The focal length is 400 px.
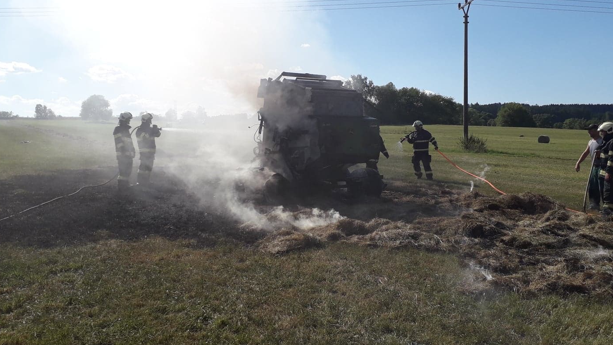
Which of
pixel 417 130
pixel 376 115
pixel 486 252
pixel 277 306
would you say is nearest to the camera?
pixel 277 306

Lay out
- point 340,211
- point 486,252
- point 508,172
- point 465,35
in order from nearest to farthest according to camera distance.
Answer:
point 486,252, point 340,211, point 508,172, point 465,35

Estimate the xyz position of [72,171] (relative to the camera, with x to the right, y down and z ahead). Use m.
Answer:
(-9.27, -0.04, 16.02)

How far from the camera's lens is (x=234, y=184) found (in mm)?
12353

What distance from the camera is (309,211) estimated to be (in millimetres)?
9194

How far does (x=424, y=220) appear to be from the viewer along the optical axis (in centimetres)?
810

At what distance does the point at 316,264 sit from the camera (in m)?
5.83

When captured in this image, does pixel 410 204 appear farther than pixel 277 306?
Yes

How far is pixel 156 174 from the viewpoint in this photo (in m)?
15.4

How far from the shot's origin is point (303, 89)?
10597 mm

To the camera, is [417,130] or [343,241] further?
[417,130]

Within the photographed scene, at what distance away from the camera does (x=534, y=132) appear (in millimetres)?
59766

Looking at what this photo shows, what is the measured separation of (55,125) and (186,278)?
202 feet

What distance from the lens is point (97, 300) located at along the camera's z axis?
4671 millimetres

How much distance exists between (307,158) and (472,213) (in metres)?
4.07

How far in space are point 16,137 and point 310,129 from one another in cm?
3460

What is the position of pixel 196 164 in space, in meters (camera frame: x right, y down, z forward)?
(-4.99, -0.35, 18.32)

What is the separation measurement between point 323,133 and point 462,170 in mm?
9096

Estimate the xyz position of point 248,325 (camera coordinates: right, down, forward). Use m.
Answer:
(-0.59, 1.57, 4.13)

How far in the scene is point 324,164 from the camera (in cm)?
1025

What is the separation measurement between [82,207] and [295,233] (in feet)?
18.6

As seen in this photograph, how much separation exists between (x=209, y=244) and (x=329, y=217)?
2.83 metres

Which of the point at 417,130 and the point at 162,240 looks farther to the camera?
the point at 417,130
